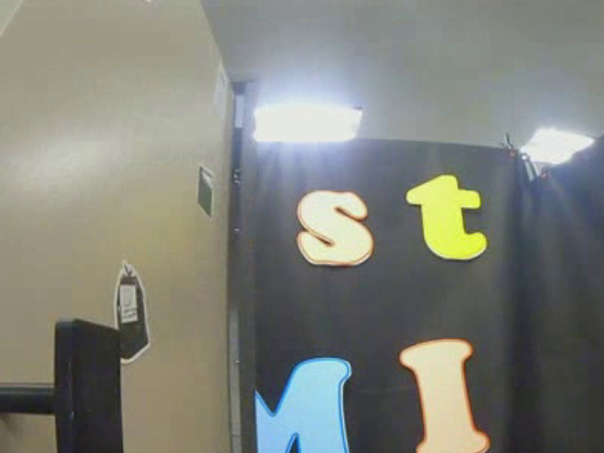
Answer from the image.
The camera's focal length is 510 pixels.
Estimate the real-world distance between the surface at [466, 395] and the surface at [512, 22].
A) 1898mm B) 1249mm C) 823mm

A

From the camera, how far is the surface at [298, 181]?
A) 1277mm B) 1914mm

A

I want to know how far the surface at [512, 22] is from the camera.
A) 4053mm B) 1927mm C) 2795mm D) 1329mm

B

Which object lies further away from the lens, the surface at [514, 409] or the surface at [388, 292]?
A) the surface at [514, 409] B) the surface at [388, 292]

B

